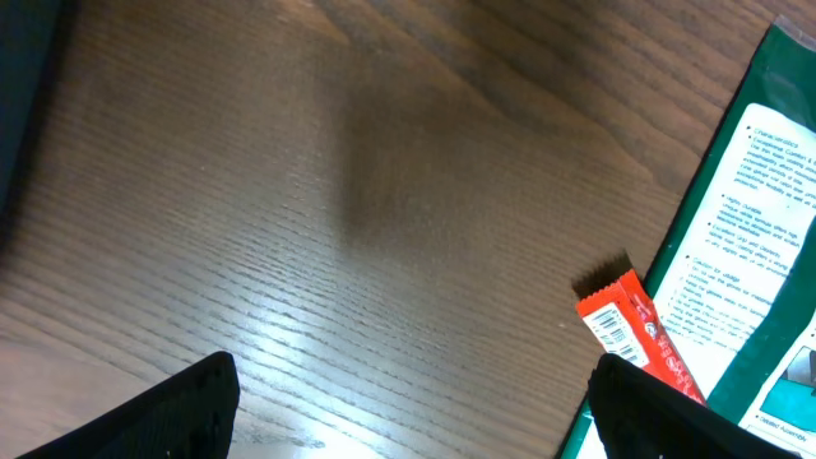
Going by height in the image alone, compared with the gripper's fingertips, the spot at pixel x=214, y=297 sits higher.
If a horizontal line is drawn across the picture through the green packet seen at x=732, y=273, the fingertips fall below it.
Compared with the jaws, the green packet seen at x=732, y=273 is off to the right.
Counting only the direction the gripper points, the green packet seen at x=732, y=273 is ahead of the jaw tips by 4 in.
